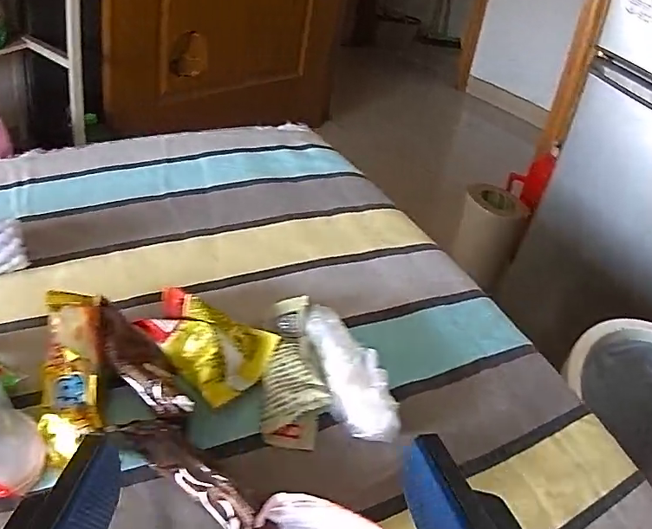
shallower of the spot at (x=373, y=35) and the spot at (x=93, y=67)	The spot at (x=93, y=67).
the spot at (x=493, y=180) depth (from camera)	68.8 inches.
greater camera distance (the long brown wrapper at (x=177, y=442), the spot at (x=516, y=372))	The spot at (x=516, y=372).
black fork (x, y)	Not in view.
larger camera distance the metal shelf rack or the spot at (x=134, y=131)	The spot at (x=134, y=131).
